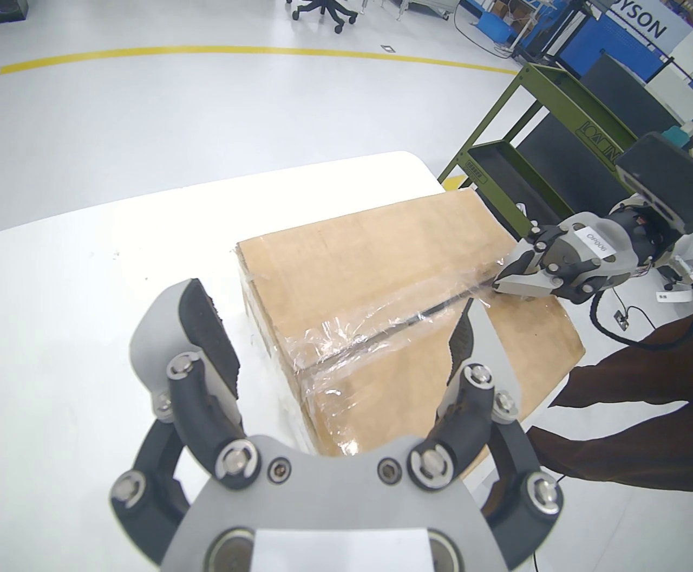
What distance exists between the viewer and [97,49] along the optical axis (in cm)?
135.0

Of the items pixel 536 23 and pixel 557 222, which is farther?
pixel 536 23

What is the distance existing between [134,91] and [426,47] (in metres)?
3.029

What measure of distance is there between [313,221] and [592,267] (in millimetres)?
371

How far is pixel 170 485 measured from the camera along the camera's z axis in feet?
0.230

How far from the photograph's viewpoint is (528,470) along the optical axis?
68 millimetres

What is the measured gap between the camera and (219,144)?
129.8cm

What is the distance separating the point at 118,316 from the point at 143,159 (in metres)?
1.199

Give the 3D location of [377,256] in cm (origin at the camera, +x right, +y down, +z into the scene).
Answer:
(3.9, -3.1, 25.0)

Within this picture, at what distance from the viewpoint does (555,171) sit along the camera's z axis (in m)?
1.133

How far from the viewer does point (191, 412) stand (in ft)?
0.227

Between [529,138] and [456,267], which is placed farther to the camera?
[529,138]

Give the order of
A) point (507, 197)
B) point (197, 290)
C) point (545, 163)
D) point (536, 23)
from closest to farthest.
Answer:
point (197, 290), point (507, 197), point (545, 163), point (536, 23)

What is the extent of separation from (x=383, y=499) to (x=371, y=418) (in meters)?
0.145

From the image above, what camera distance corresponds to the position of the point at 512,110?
258.0 centimetres

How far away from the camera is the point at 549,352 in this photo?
0.260 m

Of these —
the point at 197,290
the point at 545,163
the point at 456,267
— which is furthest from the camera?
the point at 545,163

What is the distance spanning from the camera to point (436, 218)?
0.974ft

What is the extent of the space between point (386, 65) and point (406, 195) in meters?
2.490

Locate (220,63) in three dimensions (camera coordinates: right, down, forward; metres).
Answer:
(-0.766, -1.470, 1.591)

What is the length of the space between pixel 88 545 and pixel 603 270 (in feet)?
1.802

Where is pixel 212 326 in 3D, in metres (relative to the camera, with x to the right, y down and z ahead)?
(-0.052, 0.016, 0.106)

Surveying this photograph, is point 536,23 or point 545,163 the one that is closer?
point 545,163
